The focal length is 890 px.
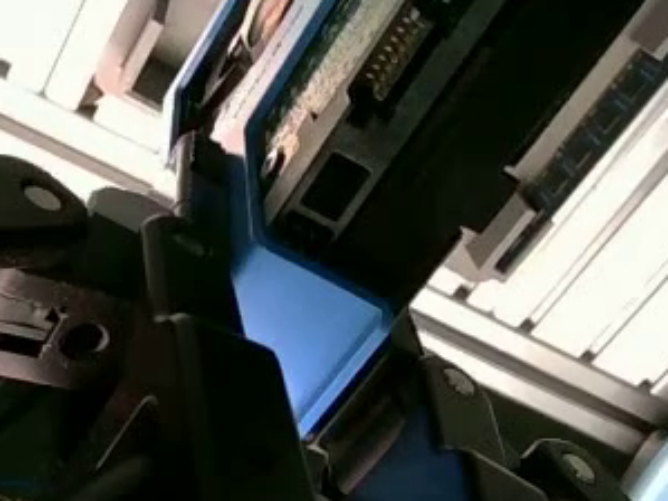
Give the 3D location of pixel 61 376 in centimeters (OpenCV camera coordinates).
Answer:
(-3.4, 1.6, 10.7)

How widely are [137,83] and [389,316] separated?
234 millimetres

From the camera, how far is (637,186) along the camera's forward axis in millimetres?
428

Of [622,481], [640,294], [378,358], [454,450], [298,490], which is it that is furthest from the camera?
[622,481]

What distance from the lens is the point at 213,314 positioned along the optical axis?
10.5 centimetres

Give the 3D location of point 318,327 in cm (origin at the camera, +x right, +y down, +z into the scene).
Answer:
(-0.3, 1.1, 12.9)

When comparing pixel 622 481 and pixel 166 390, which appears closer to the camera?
pixel 166 390

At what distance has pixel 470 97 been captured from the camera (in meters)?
0.119

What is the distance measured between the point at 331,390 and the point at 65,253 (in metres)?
0.048

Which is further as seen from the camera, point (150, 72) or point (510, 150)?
point (150, 72)

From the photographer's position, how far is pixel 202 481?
2.96 inches

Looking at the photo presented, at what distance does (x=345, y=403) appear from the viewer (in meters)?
0.135

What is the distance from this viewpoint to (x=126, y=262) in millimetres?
114

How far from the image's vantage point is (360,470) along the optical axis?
126mm

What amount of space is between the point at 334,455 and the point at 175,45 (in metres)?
0.265

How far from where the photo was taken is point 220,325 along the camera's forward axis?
104 mm

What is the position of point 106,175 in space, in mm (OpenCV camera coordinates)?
(-103, -34, 392)

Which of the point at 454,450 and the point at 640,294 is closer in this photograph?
the point at 454,450

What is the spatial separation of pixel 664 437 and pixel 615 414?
1.10 inches

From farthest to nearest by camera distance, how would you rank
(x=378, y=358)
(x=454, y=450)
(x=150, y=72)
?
(x=150, y=72) > (x=378, y=358) > (x=454, y=450)

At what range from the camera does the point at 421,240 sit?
12.8 cm

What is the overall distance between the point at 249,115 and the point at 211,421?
0.088m

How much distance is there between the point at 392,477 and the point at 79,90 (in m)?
0.296
